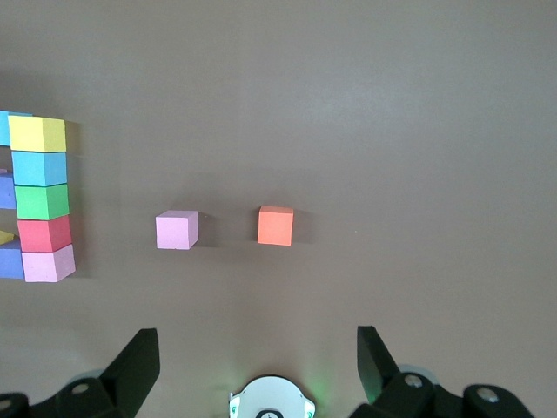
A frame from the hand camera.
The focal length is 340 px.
| line length the purple block at (x=177, y=225) to the yellow block at (x=36, y=134) | 0.294 m. |
| width of the purple block at (x=177, y=225) in scene | 0.075 m. |
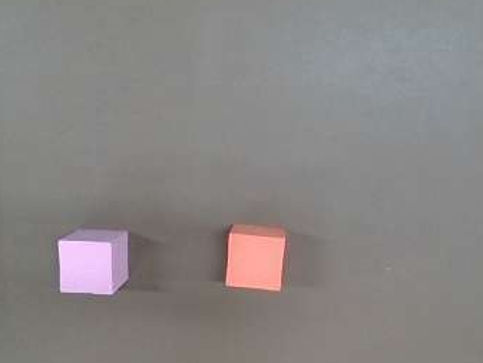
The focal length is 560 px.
| line length the orange cube at (x=257, y=246) to the purple block at (x=91, y=256) | 0.183 m. |
